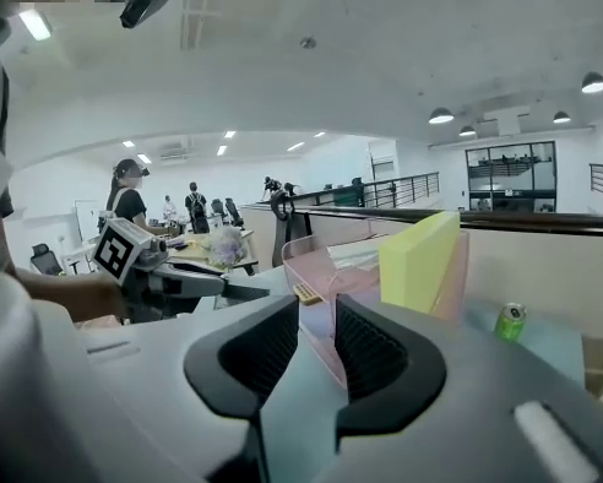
(1) Give me the depth of the spot at pixel [248, 266]. Answer in feet. Roughly is fine.
Solution: ~5 ft
(2) Give me the depth of the spot at pixel [257, 171]. Answer in feet. Roughly is fine.
Solution: ~23 ft
(3) Give me the depth of the spot at pixel [292, 110]. Answer in feet. Roughly is fine.
Solution: ~9 ft
(4) Give me the depth of the spot at pixel [417, 80]. Answer in feet. Roughly is fine.
Solution: ~9 ft
(5) Give me the depth of the spot at pixel [394, 150]. Answer in feet. Roughly is fine.
Solution: ~15 ft
(6) Give me the depth of the spot at pixel [403, 107]. Answer in feet. Roughly is fine.
Solution: ~12 ft
